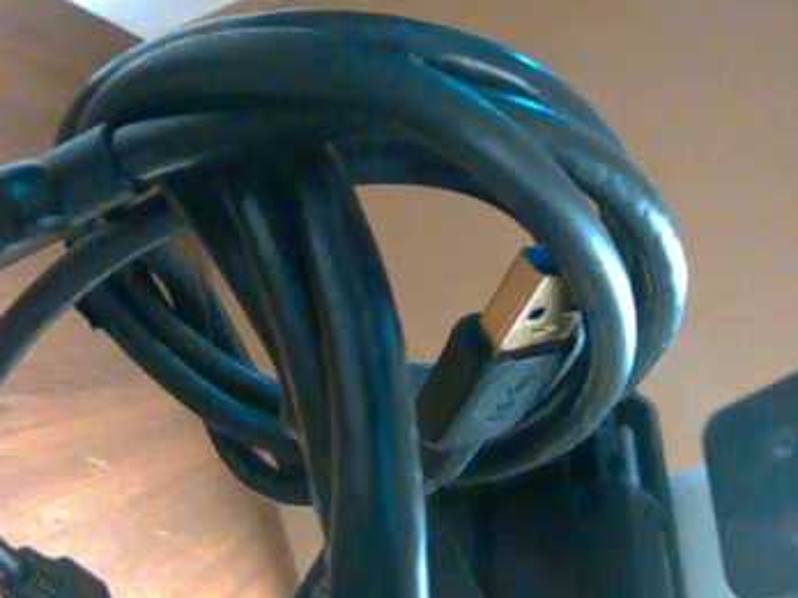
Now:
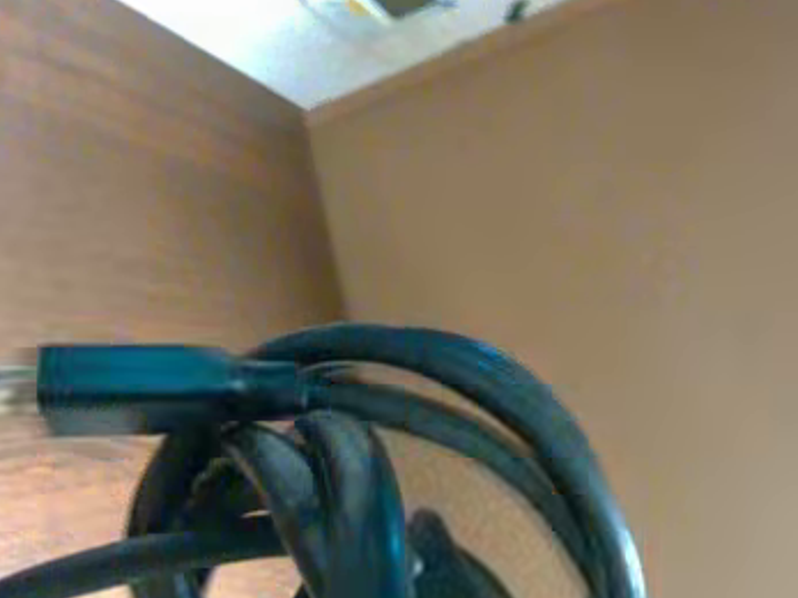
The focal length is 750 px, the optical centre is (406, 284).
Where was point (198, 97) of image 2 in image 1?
[21, 31]
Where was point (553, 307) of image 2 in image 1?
[410, 235]
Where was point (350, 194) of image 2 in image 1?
hidden
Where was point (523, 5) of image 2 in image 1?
out of view
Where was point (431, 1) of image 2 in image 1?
out of view
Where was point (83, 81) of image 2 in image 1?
out of view
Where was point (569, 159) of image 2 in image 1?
hidden
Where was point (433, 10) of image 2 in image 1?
out of view
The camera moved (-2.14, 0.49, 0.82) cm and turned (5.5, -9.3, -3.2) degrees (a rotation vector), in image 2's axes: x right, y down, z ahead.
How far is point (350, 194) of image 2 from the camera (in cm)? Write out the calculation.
Same point in image 1: hidden, so can't triangulate
Depth ≈ 98.3 cm
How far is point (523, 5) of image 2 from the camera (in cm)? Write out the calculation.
Same point in image 1: out of view, so can't triangulate
Depth ≈ 87.7 cm
